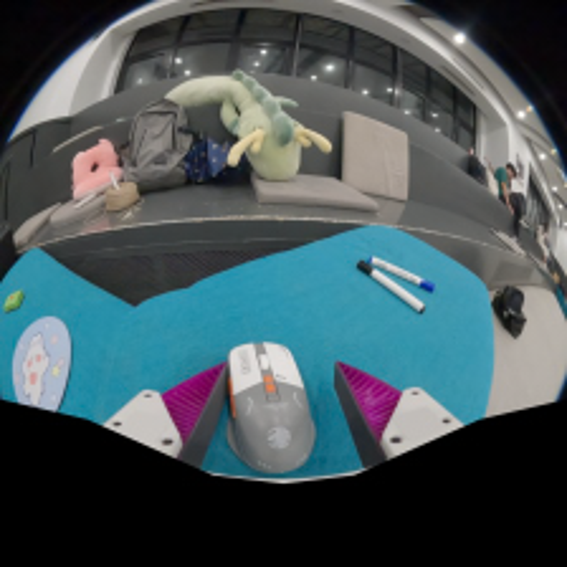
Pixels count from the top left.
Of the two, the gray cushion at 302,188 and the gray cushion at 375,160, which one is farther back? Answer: gray cushion at 375,160
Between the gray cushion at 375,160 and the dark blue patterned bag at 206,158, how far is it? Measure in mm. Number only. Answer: 861
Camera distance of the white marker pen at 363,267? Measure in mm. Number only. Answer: 373
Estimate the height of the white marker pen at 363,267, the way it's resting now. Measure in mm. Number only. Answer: 15
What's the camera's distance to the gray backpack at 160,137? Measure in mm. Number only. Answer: 667
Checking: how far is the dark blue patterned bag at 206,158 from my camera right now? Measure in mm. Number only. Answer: 777
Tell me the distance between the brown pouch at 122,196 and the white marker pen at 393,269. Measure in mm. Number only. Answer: 835
